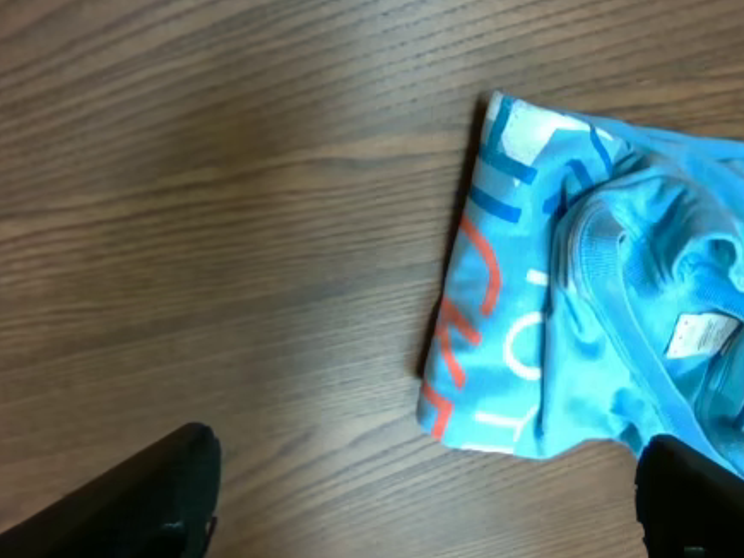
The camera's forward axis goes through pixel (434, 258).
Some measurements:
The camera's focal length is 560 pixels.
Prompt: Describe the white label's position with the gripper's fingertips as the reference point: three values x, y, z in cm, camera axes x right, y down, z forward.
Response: (14.9, 0.7, 21.0)

